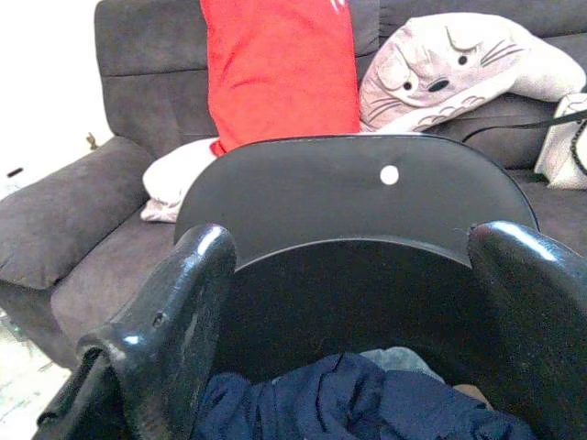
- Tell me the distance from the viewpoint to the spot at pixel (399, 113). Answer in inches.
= 34.7
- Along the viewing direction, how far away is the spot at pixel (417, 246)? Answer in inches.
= 14.4
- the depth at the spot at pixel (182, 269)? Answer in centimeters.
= 7.4
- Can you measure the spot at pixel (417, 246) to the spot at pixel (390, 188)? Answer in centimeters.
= 8.4
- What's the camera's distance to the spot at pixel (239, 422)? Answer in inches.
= 12.6
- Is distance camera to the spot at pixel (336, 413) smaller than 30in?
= yes
